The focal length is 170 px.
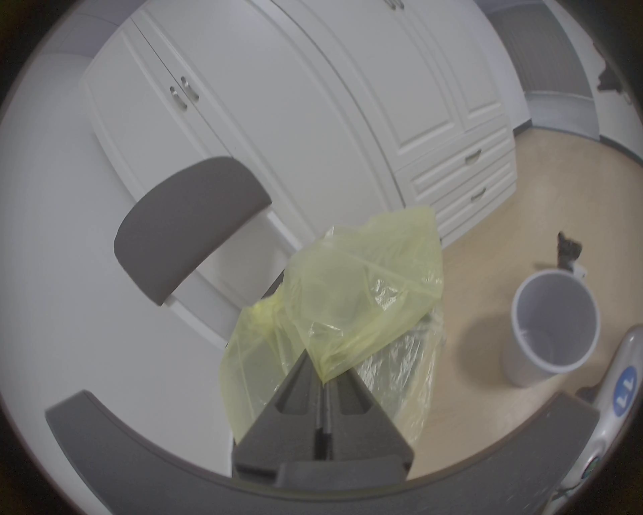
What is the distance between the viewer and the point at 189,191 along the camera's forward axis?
32.2 centimetres

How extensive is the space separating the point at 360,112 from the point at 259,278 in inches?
26.52

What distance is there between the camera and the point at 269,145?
44.4 cm

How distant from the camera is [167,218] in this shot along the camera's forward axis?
0.291 meters

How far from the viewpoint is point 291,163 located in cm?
48.0

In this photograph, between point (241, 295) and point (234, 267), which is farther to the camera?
point (241, 295)

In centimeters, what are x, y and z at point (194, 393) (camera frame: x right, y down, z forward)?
(-49.5, 52.6, 46.9)

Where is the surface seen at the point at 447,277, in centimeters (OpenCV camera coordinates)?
(52.5, 7.8, 62.6)

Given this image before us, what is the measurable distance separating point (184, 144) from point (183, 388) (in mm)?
851

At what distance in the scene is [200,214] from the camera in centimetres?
33.7

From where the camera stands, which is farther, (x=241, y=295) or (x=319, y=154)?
(x=241, y=295)

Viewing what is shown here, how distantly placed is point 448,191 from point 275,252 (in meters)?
0.721

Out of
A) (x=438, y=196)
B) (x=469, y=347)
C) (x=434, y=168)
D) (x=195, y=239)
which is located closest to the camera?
(x=195, y=239)

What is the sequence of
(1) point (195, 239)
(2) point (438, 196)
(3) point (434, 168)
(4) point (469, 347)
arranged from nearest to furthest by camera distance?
(1) point (195, 239) → (4) point (469, 347) → (3) point (434, 168) → (2) point (438, 196)

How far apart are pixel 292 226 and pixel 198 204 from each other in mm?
304

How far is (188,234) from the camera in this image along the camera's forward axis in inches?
12.56

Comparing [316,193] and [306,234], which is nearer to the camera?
[316,193]

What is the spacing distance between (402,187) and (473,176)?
386 mm

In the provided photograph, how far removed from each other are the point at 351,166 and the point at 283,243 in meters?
0.343

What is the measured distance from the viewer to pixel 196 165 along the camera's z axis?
1.110 feet

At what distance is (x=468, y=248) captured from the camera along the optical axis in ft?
2.109

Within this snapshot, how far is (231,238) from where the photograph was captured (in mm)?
563

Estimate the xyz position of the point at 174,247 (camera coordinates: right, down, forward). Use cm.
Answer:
(-30.9, -2.3, 29.9)
